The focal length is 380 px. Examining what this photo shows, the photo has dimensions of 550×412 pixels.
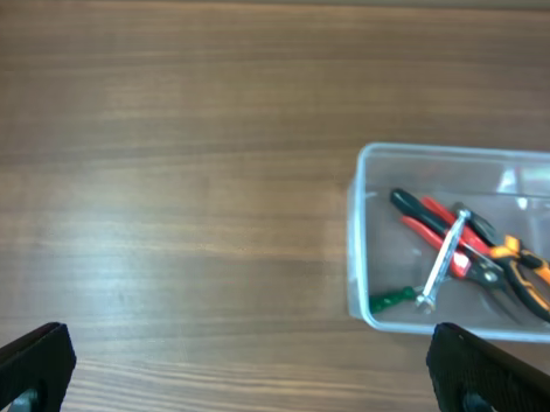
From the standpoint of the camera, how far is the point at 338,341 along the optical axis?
0.426 metres

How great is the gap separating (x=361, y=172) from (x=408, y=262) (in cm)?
14.3

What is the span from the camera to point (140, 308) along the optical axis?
42.4 centimetres

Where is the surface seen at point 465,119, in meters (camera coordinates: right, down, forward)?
(0.254, -0.116, 0.519)

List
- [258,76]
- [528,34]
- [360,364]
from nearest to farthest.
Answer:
1. [360,364]
2. [258,76]
3. [528,34]

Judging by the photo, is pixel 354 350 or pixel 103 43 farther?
pixel 103 43

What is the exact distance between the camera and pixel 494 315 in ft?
1.458

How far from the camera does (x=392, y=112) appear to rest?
51.6 cm

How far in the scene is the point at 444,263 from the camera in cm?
43.8

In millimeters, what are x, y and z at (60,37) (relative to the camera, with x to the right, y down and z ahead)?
(-309, -242, 525)

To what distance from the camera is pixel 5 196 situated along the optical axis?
0.453m

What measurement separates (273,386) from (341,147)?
299mm

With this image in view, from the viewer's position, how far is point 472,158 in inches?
16.07

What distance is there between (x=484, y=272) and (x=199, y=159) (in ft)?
1.190

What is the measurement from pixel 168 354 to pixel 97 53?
1.370 feet

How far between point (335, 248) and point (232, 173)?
157 millimetres

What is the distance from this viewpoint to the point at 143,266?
438 mm

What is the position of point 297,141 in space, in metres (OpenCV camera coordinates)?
(0.028, -0.083, 0.496)

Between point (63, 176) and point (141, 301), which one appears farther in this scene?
point (63, 176)

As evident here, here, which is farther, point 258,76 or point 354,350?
point 258,76

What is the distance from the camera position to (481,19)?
570 mm

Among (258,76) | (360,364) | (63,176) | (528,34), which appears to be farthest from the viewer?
(528,34)

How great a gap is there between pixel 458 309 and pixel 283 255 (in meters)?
0.210
